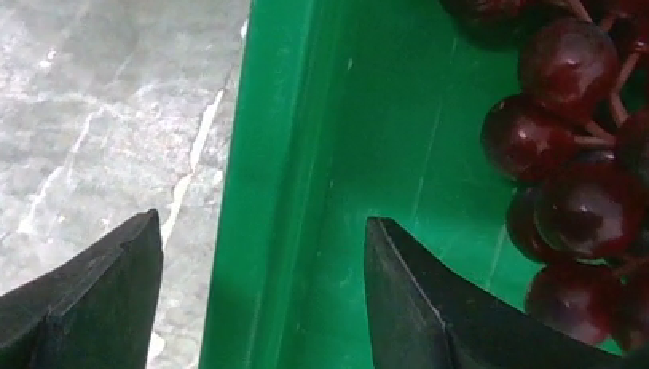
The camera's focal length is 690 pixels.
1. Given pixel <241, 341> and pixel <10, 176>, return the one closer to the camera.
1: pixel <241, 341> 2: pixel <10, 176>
1
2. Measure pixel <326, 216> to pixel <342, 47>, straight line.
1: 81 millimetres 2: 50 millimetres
2
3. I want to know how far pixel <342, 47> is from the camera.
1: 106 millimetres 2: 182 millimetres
2
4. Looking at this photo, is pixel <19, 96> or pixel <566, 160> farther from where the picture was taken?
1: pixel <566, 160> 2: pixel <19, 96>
2
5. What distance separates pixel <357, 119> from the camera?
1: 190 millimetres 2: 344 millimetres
1
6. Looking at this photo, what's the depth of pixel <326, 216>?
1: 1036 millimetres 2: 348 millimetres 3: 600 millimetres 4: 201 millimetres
4
